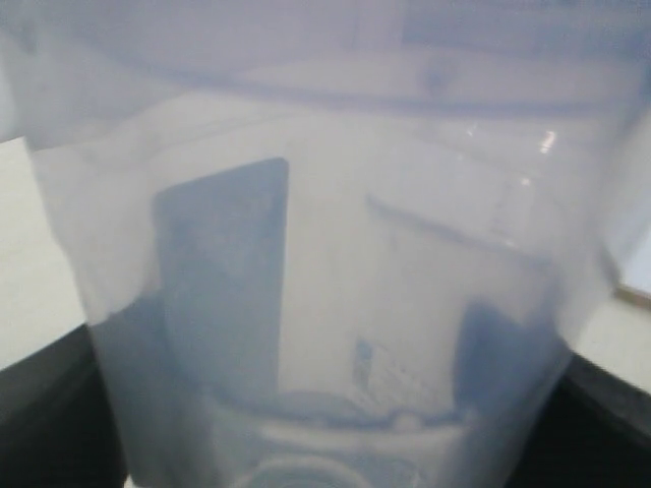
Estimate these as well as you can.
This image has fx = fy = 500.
The point at (46, 326) has a depth from the camera of 21.9 cm.
The point at (633, 347) sits 21.7 cm from the camera.
In camera coordinates, the point at (71, 308) has a depth of 22.9 cm.
In this image, the depth of the point at (604, 355) is roughly 21.3 cm.
In the real scene, the point at (604, 355) and the point at (631, 306) are separated by 4.1 cm, point to point.
From the viewpoint of this photo, the point at (631, 306) is 23.9 cm away.
